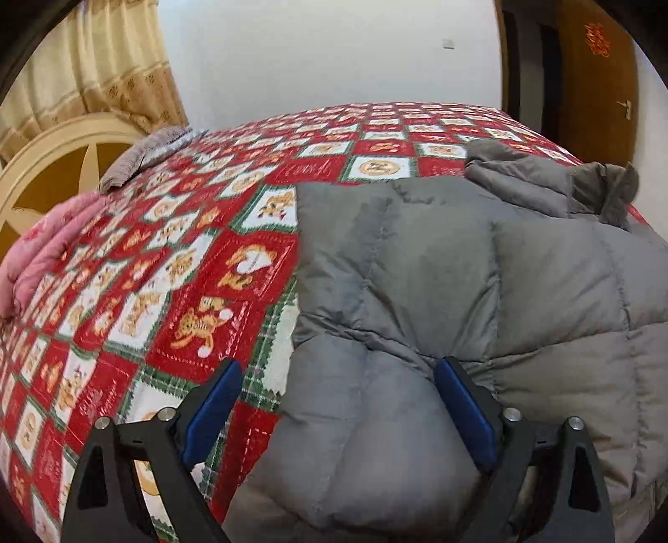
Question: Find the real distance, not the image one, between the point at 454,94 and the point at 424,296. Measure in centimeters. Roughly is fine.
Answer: 196 centimeters.

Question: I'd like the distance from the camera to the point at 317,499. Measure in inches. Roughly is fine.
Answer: 2 inches.

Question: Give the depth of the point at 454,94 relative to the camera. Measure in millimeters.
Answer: 1372 millimeters.

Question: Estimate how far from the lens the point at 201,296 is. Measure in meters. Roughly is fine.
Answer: 0.18 meters.

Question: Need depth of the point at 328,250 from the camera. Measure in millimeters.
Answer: 128 millimeters.

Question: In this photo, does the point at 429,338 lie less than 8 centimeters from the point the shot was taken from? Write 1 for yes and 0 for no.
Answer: 0

